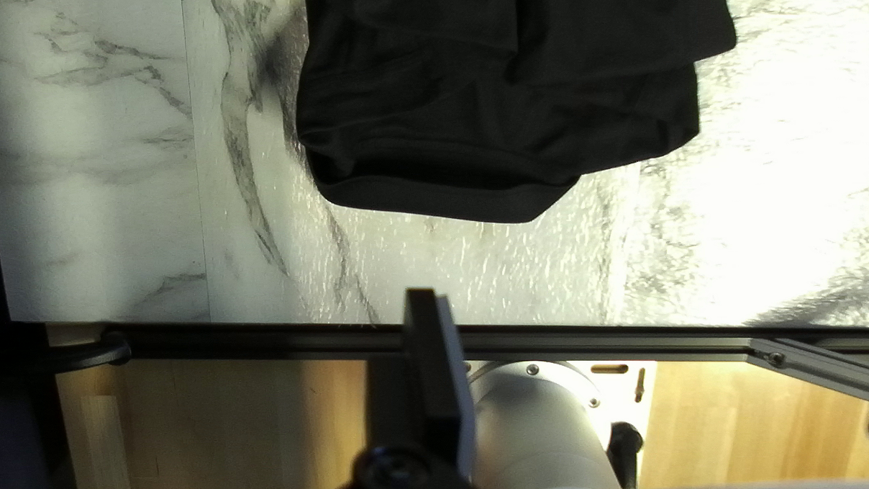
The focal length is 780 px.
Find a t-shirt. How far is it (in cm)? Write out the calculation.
Pixel: (515, 32)
Endpoints: (302, 69), (693, 69)
Span in pixels = 693 − 302 = 391 px
Real span ≈ 24.8 cm
Depth = focal length × real span / span in pixels = 780 × 24.8 / 391 = 49.5 cm
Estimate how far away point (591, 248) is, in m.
0.558
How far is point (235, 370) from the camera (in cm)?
61.9
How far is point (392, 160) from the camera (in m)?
0.519
